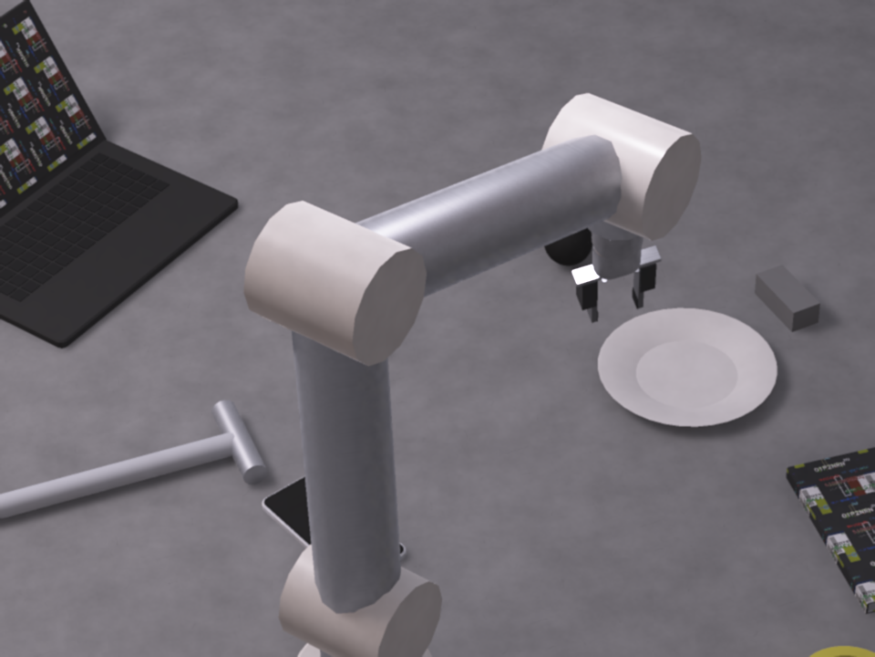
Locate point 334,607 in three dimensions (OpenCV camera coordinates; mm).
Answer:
(-96, 257, 2538)

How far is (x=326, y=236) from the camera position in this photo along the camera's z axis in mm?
2282

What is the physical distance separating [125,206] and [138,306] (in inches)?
6.68

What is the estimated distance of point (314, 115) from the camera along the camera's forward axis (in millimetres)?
3392

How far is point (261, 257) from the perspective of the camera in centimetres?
229.2

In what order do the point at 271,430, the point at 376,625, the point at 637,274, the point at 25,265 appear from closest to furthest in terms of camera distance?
the point at 376,625 → the point at 637,274 → the point at 271,430 → the point at 25,265

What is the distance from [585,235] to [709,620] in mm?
569

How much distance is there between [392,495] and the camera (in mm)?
2467

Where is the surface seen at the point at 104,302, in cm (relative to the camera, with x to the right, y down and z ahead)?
(-37.7, -2.9, 310.7)

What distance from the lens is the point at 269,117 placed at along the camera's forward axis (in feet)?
11.125

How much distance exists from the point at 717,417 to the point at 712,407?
0.025 metres

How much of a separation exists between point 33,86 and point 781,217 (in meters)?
0.901

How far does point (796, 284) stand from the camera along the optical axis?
3.086m

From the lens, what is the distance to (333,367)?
232.7cm

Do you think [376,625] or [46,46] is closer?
[376,625]

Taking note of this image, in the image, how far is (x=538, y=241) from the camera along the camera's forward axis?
2.448 metres
